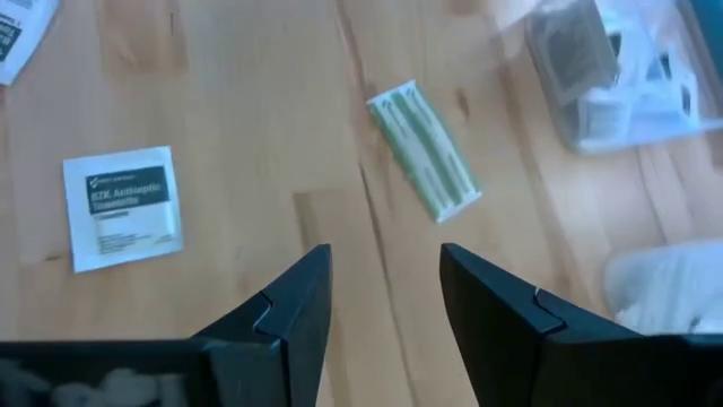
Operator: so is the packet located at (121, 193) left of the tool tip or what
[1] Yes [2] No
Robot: [1] Yes
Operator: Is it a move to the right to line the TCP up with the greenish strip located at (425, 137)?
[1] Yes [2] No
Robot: [1] Yes
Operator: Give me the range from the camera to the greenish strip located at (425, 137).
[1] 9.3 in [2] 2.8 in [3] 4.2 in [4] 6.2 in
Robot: [1] 9.3 in
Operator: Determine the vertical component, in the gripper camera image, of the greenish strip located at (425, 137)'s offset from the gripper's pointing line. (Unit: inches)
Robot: up by 0.4 in
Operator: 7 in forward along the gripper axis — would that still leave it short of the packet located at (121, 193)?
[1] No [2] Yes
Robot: [1] No
